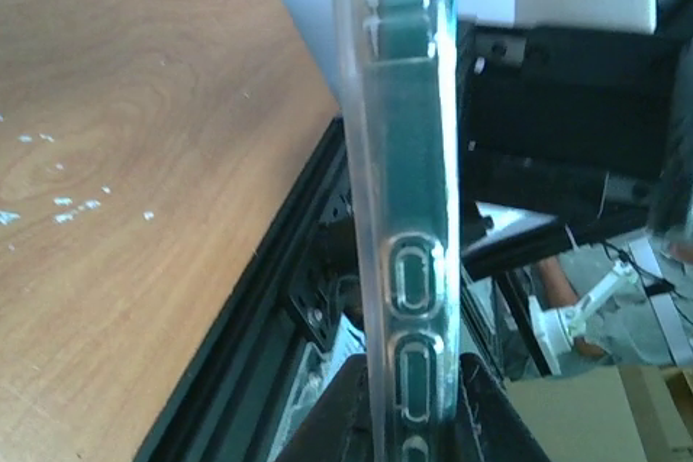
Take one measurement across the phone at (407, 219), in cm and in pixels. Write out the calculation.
Actual size ≈ 1.1 cm
Edge pixels: (356, 221), (458, 219)
Size in pixels = √((458 − 356)² + (221 − 219)²) = 102 px
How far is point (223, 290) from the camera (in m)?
0.39
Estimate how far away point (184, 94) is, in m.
0.43
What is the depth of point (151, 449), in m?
0.28
